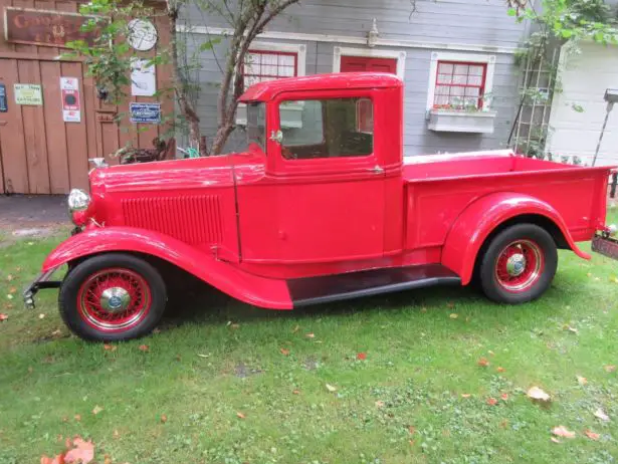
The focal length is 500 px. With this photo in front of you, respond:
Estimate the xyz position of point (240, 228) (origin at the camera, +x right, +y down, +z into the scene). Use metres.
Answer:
(-0.53, -0.03, 3.92)

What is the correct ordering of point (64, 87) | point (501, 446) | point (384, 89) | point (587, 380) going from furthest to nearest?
1. point (64, 87)
2. point (384, 89)
3. point (587, 380)
4. point (501, 446)

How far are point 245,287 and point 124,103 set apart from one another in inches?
222

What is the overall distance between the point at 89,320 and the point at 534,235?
354 centimetres

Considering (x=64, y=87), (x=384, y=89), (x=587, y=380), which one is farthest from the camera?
(x=64, y=87)

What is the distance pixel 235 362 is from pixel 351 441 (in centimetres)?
108

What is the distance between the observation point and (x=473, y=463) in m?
2.48

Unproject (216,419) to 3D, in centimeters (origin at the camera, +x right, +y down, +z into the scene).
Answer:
(-51, 104, 281)

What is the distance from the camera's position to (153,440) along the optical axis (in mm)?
2630

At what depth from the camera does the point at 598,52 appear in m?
9.06

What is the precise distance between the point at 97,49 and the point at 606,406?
6.60m

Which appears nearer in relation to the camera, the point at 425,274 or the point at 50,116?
the point at 425,274

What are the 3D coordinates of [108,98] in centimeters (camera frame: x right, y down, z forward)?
(-317, -210, 798)

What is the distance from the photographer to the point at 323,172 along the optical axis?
12.5ft

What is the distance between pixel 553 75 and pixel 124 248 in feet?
27.4

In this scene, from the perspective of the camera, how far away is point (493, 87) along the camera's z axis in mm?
9085

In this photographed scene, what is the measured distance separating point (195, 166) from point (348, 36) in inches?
222

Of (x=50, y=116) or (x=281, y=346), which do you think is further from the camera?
(x=50, y=116)

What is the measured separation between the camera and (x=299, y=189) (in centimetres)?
382

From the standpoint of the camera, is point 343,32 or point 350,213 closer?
point 350,213

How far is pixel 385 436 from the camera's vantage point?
2676 mm

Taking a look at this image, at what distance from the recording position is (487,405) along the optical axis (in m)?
2.94

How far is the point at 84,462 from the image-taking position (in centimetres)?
246
